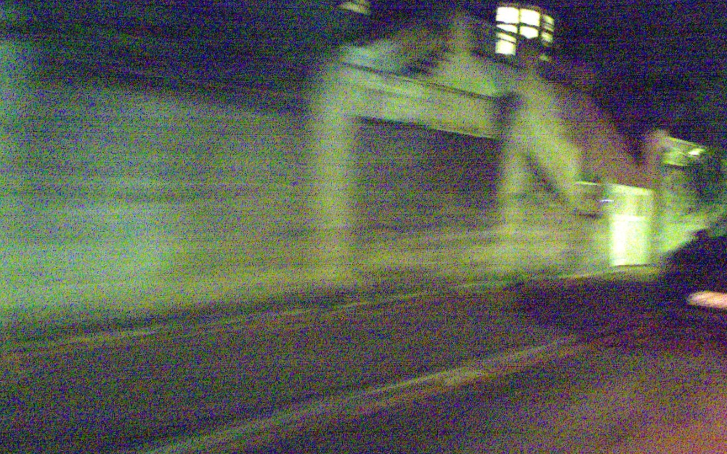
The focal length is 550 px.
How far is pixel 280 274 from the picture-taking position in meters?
6.47

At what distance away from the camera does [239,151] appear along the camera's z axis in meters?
6.17

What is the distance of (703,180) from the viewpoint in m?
13.4

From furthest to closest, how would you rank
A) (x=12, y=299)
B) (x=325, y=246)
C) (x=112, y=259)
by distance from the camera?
(x=325, y=246), (x=112, y=259), (x=12, y=299)

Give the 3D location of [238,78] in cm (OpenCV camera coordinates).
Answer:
(-138, -159, 610)

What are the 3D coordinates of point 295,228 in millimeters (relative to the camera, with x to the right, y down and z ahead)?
(-792, 8, 6577)

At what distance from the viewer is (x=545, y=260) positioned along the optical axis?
9567 mm

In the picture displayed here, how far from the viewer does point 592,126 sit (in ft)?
44.1

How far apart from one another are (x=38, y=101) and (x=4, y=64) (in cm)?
38

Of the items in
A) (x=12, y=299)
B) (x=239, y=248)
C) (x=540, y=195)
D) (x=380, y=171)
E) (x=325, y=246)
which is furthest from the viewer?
(x=540, y=195)

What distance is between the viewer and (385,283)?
7.37m

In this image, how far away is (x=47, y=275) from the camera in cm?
509

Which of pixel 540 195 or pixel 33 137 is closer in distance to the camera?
pixel 33 137

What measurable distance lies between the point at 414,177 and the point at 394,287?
150 cm

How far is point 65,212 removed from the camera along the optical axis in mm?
5167

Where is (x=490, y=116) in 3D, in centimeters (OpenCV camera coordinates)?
(210, -176, 885)

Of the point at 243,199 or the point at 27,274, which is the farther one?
the point at 243,199

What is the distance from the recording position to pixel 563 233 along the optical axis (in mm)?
9920

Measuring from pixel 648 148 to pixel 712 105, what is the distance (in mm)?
1556

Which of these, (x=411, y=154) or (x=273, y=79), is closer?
(x=273, y=79)

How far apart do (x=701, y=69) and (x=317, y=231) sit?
953cm

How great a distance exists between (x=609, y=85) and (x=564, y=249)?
22.0ft

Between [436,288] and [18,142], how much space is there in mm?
5276
